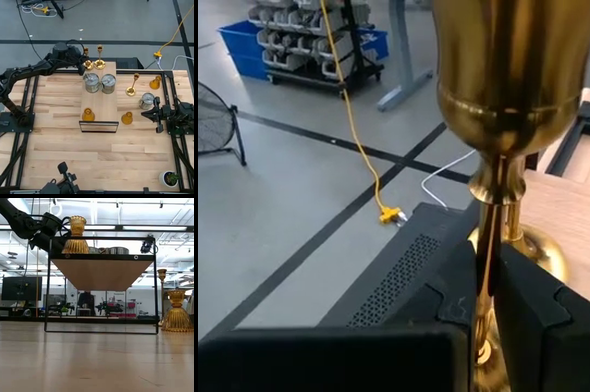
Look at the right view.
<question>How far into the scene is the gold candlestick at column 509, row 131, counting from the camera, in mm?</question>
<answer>64 millimetres</answer>
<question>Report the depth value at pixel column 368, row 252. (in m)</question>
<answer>1.581 metres</answer>
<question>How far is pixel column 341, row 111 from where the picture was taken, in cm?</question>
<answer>265.4 centimetres</answer>
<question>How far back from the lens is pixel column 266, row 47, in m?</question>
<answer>2.929 metres</answer>
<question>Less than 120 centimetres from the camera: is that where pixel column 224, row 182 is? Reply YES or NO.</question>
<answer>NO</answer>
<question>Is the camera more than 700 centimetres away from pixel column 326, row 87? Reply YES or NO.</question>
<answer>NO</answer>
